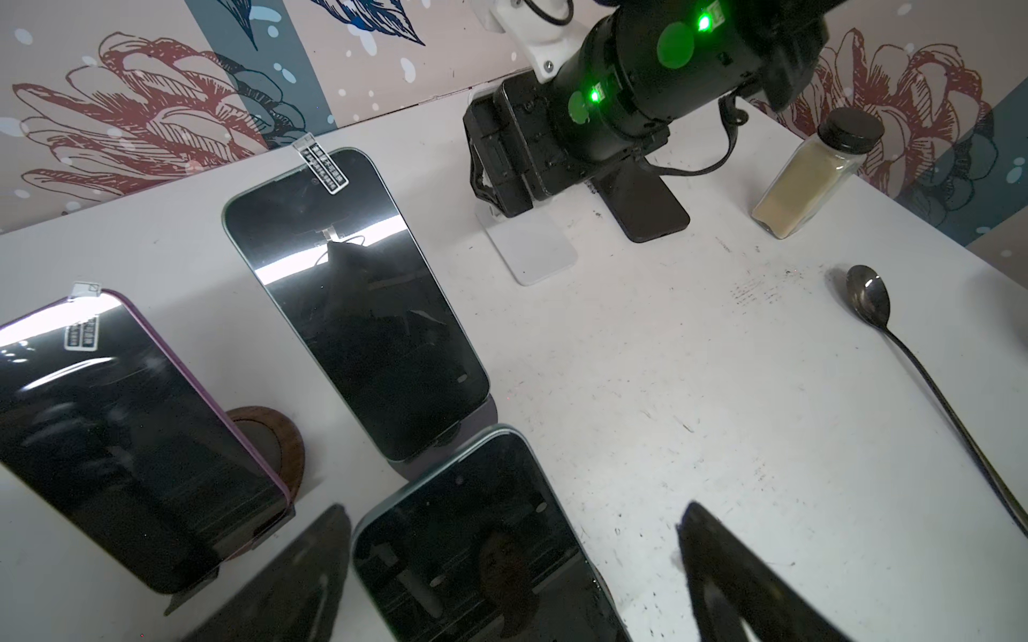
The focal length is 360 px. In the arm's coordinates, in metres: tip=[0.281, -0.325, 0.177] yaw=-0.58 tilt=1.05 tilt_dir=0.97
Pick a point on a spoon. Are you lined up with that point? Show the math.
Spoon: at (890, 328)
Spot straight below the gripper: (507, 532)
Error right in the image ≈ 0.347 m
Error up in the image ≈ 0.157 m
Image right, in the arm's axes = (cos(yaw), sin(yaw)) = (cos(-0.58), sin(-0.58)) = (0.836, -0.548)
Image up, in the arm's axes = (-sin(yaw), cos(yaw)) = (0.548, 0.836)
Move = error right × image right + error up × image up = 0.347 × (0.836, -0.548) + 0.157 × (0.548, 0.836) = (0.376, -0.059) m
Target = tip + move = (0.281, -0.325) + (0.376, -0.059) = (0.657, -0.384) m
Length of the move = √(0.376² + (-0.059)²) = 0.381 m
Lined up (within 0.02 m)? 0.381 ≥ 0.02, so no
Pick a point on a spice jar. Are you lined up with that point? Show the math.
Spice jar: at (811, 172)
Spot straight below the gripper: (507, 532)
Error right in the image ≈ 0.271 m
Error up in the image ≈ 0.264 m
Image right, in the arm's axes = (cos(yaw), sin(yaw)) = (cos(-0.58), sin(-0.58)) = (0.836, -0.548)
Image up, in the arm's axes = (-sin(yaw), cos(yaw)) = (0.548, 0.836)
Move = error right × image right + error up × image up = 0.271 × (0.836, -0.548) + 0.264 × (0.548, 0.836) = (0.371, 0.072) m
Target = tip + move = (0.281, -0.325) + (0.371, 0.072) = (0.652, -0.253) m
Length of the move = √(0.371² + 0.072²) = 0.378 m
Lined up (within 0.02 m)? 0.378 ≥ 0.02, so no
